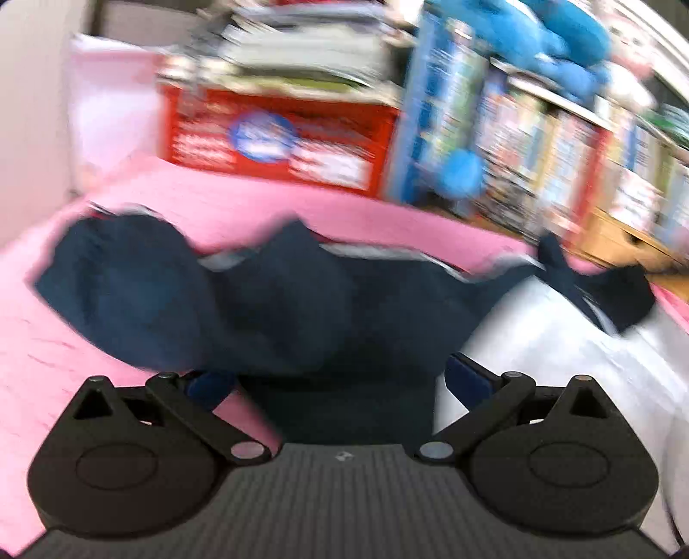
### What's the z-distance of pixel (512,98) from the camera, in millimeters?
382 mm

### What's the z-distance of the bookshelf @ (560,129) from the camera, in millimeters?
394 mm

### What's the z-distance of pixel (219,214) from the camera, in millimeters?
316 mm

